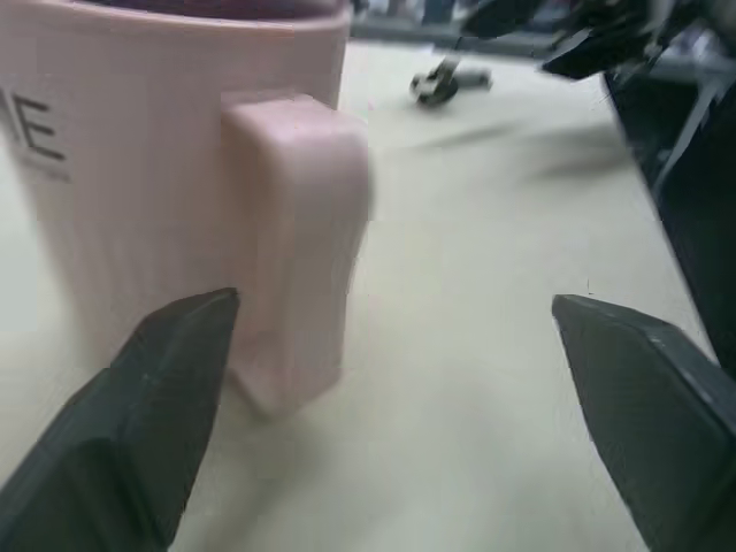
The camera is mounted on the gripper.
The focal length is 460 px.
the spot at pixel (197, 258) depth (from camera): 3.8 inches.
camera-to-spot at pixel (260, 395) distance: 4.6 inches.
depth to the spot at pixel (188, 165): 3.4 inches.
